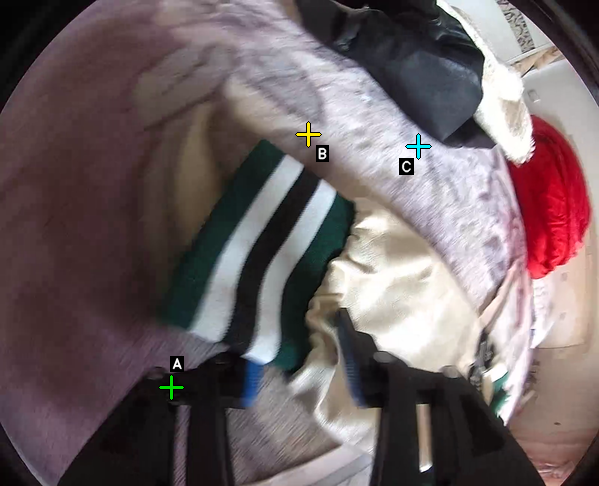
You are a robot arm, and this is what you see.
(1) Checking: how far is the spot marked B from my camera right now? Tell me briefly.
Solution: Looking through the camera, the spot marked B is about 10.7 cm away.
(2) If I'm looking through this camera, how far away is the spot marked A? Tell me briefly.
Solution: The depth of the spot marked A is 5.9 cm.
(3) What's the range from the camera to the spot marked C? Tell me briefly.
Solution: The estimated depth of the spot marked C from the camera is 15.4 cm.
